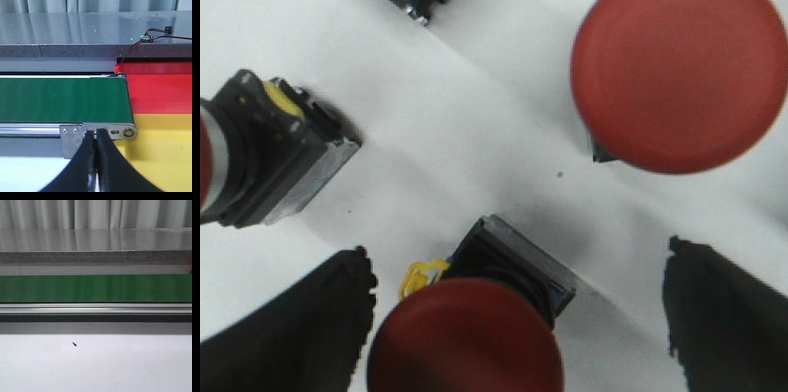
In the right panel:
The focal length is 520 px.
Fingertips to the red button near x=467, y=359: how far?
0.020 m
